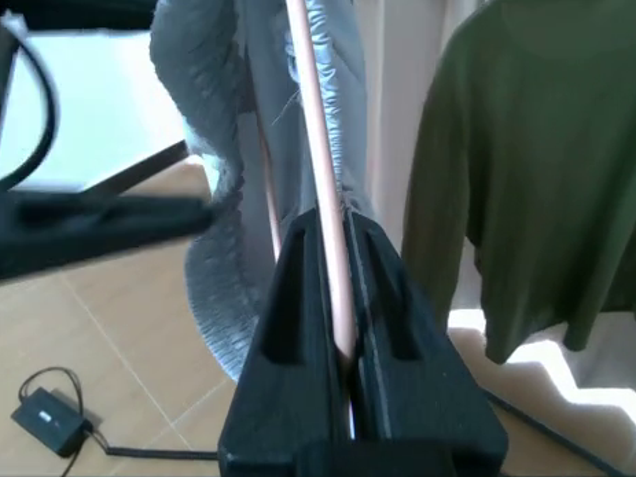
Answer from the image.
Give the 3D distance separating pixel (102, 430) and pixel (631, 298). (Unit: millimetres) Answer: They're about 1194 millimetres apart.
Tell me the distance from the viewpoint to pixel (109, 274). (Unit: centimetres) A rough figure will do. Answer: That's 154 centimetres.
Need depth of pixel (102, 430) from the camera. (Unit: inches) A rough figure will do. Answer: 45 inches or so.
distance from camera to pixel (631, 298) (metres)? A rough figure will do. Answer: Close to 0.66 metres.
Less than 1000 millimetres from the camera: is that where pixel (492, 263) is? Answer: yes
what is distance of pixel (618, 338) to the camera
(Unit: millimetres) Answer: Depth: 975 millimetres.
